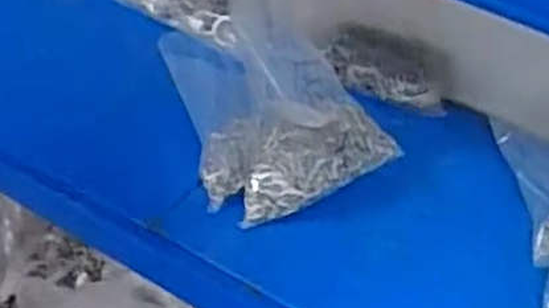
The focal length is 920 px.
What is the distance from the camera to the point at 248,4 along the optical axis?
1179 mm

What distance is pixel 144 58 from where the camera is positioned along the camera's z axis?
118.3cm

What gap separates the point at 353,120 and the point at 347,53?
0.155m

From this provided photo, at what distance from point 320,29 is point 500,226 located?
0.356 metres

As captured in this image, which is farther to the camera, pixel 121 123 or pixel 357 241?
pixel 121 123

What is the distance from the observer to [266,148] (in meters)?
0.994

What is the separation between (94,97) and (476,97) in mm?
505

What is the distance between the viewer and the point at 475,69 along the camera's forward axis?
120.2 centimetres

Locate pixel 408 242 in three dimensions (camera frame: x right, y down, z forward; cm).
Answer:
(14.2, 9.4, 97.0)

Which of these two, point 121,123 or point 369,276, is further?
point 121,123

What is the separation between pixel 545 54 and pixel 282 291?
484 mm

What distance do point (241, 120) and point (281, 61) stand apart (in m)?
0.089

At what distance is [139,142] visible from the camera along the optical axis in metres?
1.096

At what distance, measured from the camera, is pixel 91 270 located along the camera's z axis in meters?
1.341

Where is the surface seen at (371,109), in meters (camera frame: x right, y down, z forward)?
(0.112, -0.052, 1.070)

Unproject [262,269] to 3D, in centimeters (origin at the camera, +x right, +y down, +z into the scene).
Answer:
(-1.2, 11.9, 94.5)

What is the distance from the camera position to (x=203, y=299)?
0.915 meters

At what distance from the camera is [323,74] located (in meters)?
0.968

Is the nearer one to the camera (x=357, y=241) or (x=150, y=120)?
(x=357, y=241)

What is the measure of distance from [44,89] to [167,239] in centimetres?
31.5

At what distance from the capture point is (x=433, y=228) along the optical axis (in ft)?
3.223
